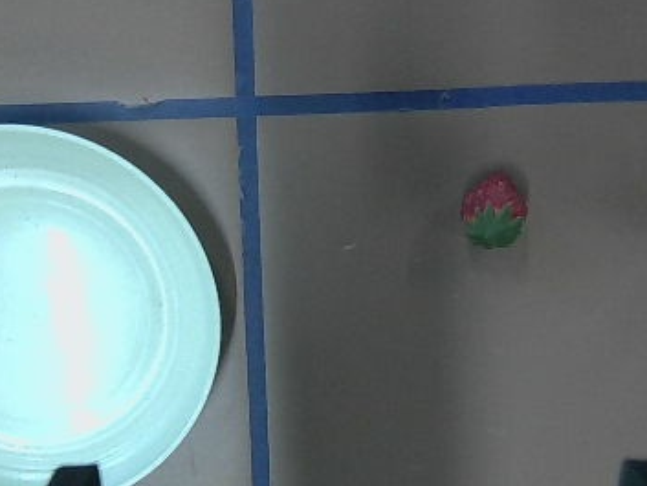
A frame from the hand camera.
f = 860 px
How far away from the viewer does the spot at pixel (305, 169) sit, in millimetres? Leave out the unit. 437
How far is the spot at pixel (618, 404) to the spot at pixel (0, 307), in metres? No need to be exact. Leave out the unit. 0.33
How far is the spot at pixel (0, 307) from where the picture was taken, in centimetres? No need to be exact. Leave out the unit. 44
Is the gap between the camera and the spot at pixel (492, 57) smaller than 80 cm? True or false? True
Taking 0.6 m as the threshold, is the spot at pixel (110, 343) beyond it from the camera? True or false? False
